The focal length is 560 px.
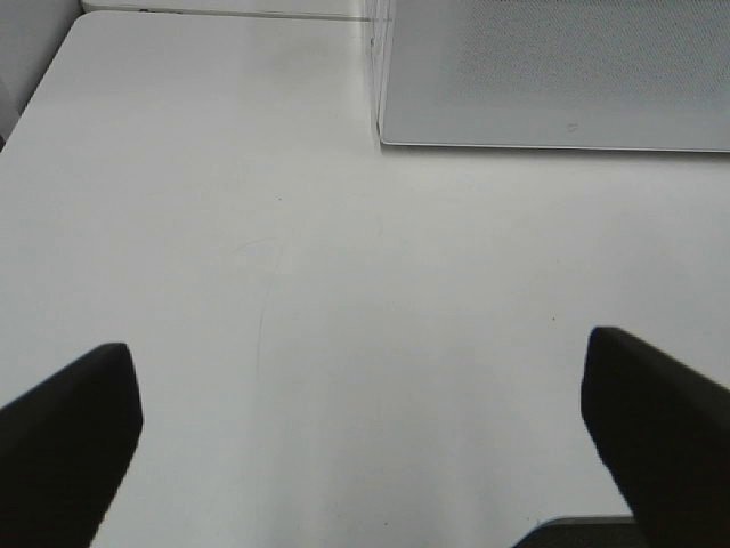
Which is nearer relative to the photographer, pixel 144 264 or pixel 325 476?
pixel 325 476

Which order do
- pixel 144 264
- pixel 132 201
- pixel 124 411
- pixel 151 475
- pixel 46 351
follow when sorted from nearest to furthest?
pixel 124 411, pixel 151 475, pixel 46 351, pixel 144 264, pixel 132 201

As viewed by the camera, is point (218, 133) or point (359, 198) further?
point (218, 133)

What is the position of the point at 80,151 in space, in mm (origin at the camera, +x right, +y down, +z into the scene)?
(-268, -93, 539)

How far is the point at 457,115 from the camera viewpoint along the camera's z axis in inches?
20.42

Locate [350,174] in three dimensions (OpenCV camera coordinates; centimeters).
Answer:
(-1.1, -7.1, 53.2)

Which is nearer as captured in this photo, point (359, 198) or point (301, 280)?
point (301, 280)

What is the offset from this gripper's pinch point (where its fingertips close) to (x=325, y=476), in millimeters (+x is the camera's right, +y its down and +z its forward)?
(-23, 109, 229)

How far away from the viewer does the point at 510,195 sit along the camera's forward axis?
20.41 inches

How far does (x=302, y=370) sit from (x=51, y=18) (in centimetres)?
53.7

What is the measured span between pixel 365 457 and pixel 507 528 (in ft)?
0.30

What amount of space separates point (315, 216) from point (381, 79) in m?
0.14

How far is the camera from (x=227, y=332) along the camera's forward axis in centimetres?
41.4

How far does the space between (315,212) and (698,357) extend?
1.045 ft

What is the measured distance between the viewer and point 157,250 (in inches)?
18.20

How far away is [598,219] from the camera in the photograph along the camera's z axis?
503 mm

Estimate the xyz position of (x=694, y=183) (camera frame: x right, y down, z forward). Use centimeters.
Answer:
(31.3, -6.2, 53.8)

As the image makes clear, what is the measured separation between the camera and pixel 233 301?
17.02 inches

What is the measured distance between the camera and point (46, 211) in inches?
19.15

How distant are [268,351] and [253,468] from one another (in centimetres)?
8.3

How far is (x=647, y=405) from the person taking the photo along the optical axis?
0.10 meters

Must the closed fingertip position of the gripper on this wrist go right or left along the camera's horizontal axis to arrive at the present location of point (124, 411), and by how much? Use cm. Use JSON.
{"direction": "left", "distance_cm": 4.8}

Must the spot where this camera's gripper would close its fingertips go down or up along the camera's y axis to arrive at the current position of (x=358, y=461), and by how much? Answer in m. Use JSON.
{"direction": "down", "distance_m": 0.102}

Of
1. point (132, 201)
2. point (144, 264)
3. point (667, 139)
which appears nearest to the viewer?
point (144, 264)

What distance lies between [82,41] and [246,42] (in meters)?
0.19

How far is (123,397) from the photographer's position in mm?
114

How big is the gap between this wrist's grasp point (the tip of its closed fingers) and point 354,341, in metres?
0.29
